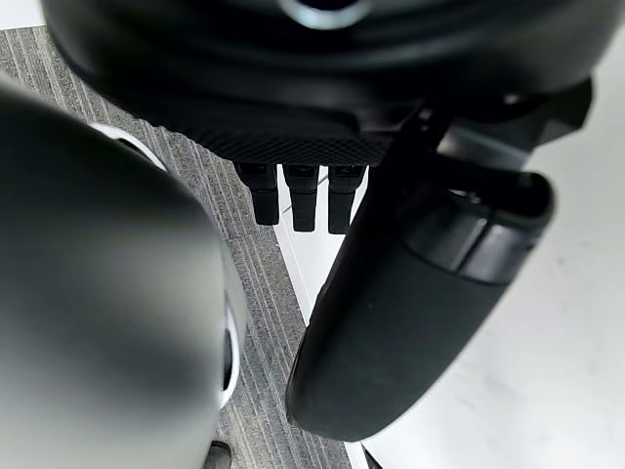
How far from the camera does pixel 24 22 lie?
0.455 m

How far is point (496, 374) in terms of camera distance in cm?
20.1

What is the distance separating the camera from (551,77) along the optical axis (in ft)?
0.136

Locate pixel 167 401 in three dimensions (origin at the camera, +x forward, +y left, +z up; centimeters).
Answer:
(6.7, 3.7, -3.5)

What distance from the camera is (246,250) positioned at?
23.40 inches

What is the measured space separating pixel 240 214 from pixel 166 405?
0.556 meters

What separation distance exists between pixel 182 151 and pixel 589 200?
2.001 ft

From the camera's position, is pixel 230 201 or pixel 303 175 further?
pixel 230 201

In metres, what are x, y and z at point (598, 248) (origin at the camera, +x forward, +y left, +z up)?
(0.130, -0.121, 0.000)

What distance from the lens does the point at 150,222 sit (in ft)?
0.263

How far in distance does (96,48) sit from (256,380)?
24.87 inches

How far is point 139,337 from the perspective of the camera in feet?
0.203

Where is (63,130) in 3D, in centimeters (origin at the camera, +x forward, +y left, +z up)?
(7.6, 6.9, 3.1)

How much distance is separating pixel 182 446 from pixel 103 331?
0.114 feet

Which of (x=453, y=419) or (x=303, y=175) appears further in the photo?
(x=453, y=419)

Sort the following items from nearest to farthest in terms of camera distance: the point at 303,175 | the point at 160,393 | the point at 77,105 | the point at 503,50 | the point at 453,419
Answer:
the point at 503,50 < the point at 160,393 < the point at 303,175 < the point at 453,419 < the point at 77,105

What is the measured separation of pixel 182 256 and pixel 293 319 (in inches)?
22.12

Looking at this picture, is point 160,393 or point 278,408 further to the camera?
point 278,408

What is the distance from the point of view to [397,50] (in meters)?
0.039

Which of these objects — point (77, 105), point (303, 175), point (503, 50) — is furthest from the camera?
point (77, 105)

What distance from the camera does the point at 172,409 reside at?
67mm

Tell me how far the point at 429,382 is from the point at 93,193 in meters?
0.090

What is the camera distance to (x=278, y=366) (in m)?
0.605
